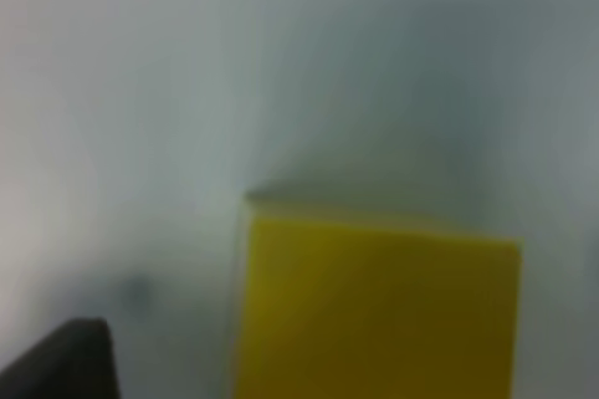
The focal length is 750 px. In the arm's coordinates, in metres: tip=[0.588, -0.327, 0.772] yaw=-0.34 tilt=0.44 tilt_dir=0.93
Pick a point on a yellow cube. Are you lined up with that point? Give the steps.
Yellow cube: at (377, 336)
Where the gripper would land: (372, 353)
Error right in the image ≈ -0.002 m
Error up in the image ≈ 0.007 m
Image right, in the arm's axes = (cos(yaw), sin(yaw)) = (cos(-0.34), sin(-0.34)) = (0.943, -0.333)
Image up, in the arm's axes = (-sin(yaw), cos(yaw)) = (0.333, 0.943)
Move = error right × image right + error up × image up = -0.002 × (0.943, -0.333) + 0.007 × (0.333, 0.943) = (0.000, 0.007) m
New position = tip + move = (0.588, -0.327) + (0.000, 0.007) = (0.588, -0.320) m
Length of the move = √(0.000² + 0.007²) = 0.007 m
Lined up (within 0.02 m)? 0.007 < 0.02, so yes
